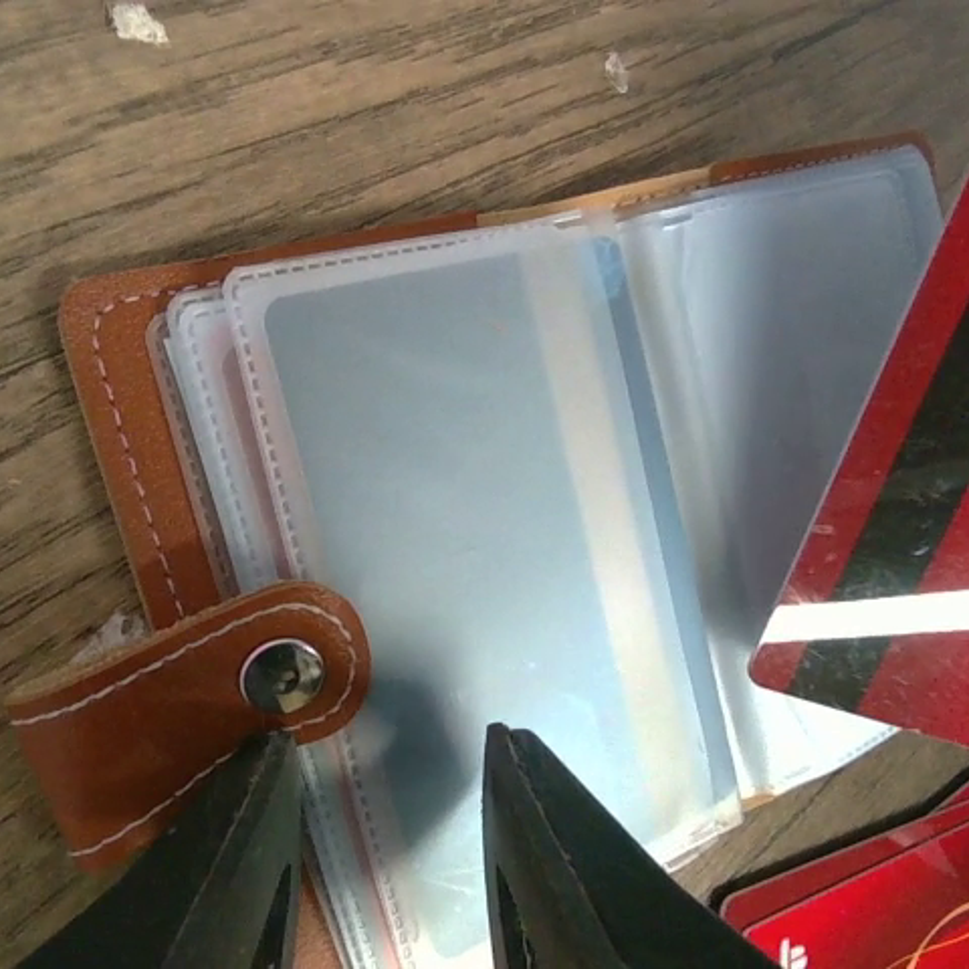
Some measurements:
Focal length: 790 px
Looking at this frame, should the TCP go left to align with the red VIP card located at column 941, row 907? No
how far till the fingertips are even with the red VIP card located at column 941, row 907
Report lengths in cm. 3.5 cm
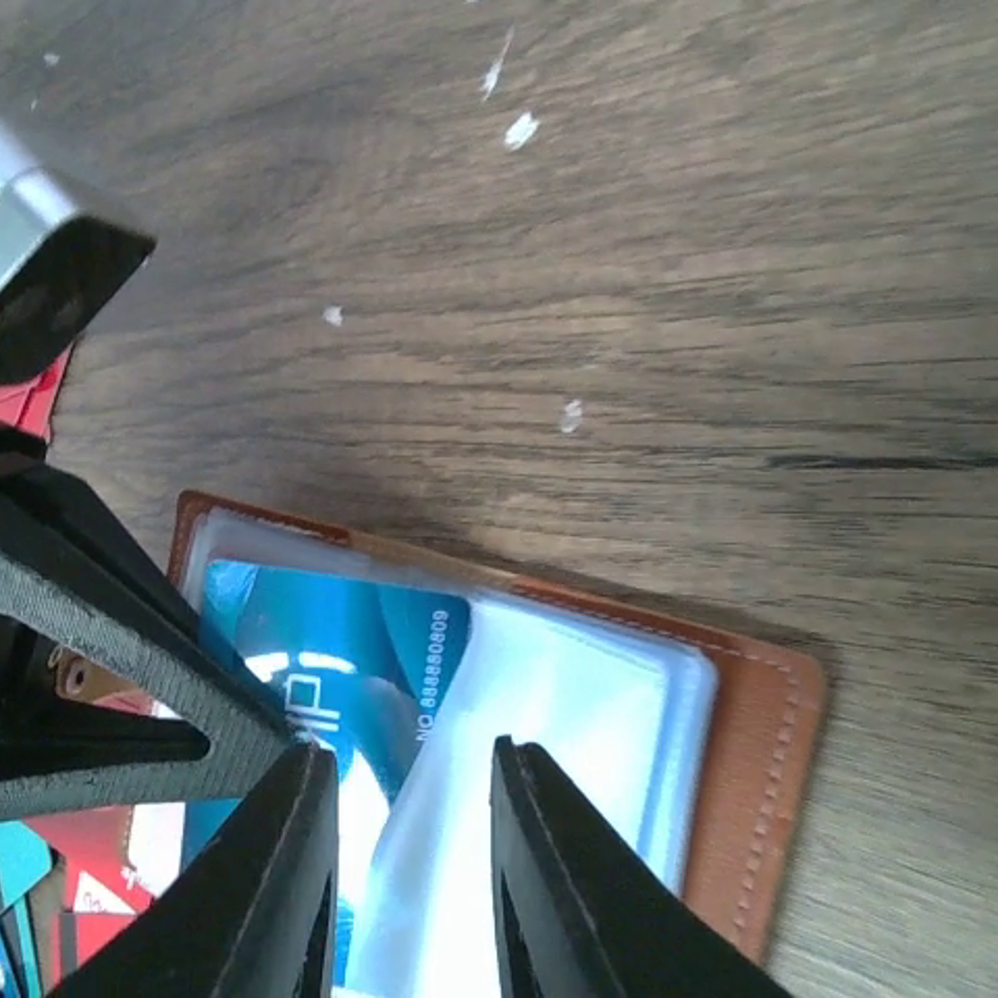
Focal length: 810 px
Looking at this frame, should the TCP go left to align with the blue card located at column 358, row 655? Yes
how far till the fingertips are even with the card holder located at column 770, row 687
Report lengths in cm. 3.4 cm
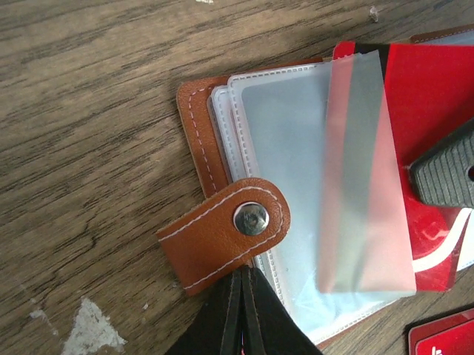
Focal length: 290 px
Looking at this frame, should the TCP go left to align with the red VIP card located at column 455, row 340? No
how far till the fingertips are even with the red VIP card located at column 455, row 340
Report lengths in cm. 1.9 cm
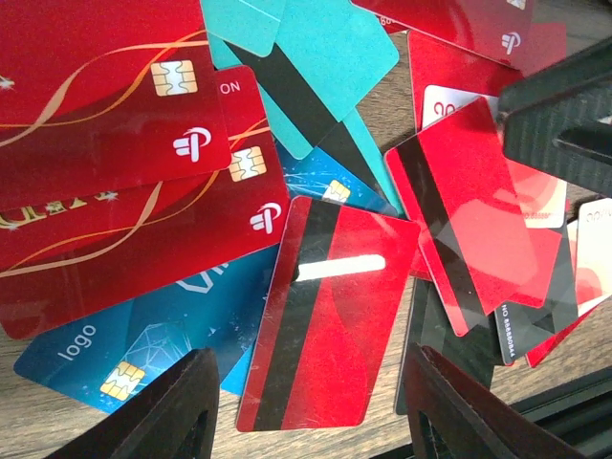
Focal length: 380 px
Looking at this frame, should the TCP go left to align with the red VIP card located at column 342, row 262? No
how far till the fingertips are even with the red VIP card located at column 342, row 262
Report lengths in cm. 4.5 cm
